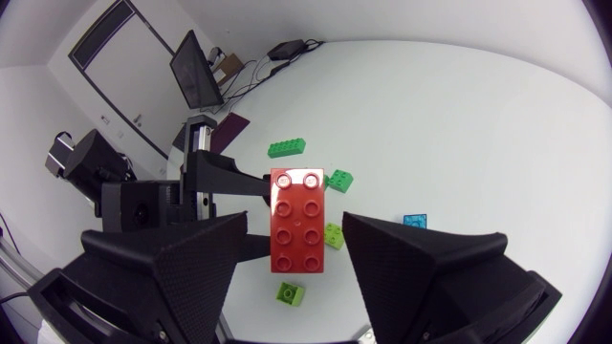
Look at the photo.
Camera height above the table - 12 inches
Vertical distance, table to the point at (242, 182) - 9 inches
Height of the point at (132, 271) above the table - 11 inches
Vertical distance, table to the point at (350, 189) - 0 inches
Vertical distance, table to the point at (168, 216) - 9 inches
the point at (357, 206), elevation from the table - 0 inches
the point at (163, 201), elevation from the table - 10 inches
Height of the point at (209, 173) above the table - 9 inches
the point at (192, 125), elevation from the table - 10 inches
